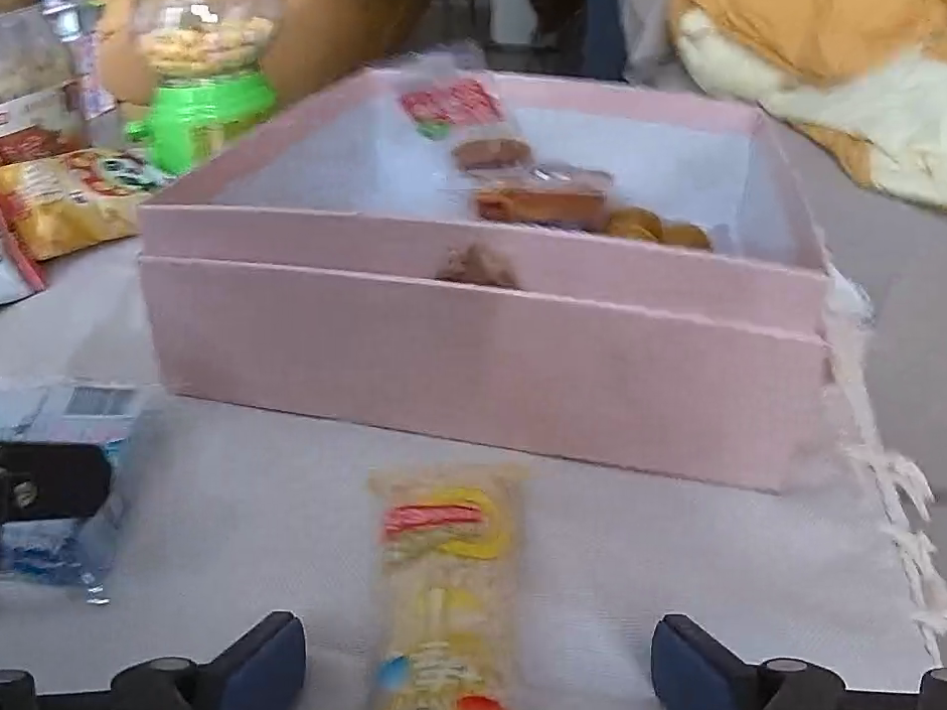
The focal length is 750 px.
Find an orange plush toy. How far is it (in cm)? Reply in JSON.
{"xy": [908, 61], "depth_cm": 64.1}
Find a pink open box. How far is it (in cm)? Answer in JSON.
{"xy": [485, 364], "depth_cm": 19.7}
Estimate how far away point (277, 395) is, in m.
0.222
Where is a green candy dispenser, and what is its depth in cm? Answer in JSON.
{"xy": [203, 61], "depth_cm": 33.3}
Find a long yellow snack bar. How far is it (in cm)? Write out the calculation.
Location: (450, 646)
Edges: (378, 651), (515, 651)
Size in pixels = 515 - 378 = 137 px
Actual size ≈ 2.6 cm
Distance from the camera = focal length * actual size / size in pixels = 750 * 2.6 / 137 = 14.2 cm
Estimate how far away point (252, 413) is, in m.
0.226
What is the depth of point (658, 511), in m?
0.195
